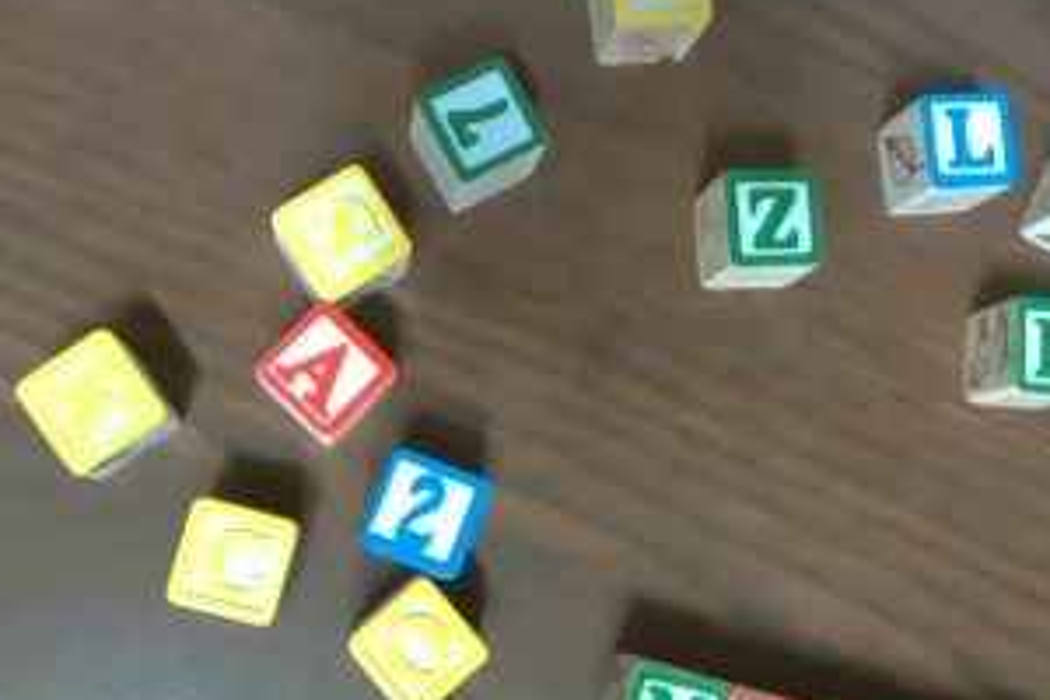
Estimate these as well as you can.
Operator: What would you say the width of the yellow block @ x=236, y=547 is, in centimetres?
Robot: Around 2.9 centimetres across.
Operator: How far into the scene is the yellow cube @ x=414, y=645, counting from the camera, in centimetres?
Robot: 32.0 centimetres.
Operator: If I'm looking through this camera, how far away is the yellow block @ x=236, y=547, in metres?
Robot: Maybe 0.314 metres.
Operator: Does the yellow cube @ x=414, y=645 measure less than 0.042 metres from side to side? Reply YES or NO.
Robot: YES
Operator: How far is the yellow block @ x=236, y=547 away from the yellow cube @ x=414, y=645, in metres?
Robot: Somewhere around 0.056 metres.
